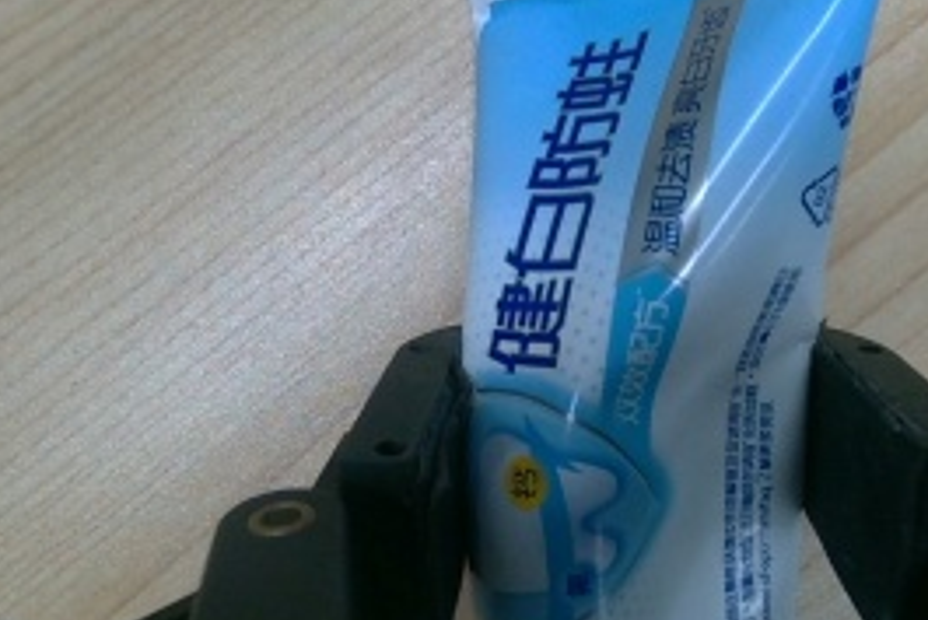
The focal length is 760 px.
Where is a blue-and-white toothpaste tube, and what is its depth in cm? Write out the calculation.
Pixel: (674, 54)
Endpoints: (467, 338), (810, 345)
Apparent span = sqrt((810 - 467)^2 + (345 - 338)^2) = 343 px
Physical span ≈ 3.8 cm
Depth = focal length * physical span / apparent span = 760 * 3.8 / 343 = 8.4 cm
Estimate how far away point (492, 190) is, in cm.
8.3
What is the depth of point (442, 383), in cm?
8.2
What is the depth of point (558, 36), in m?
0.082
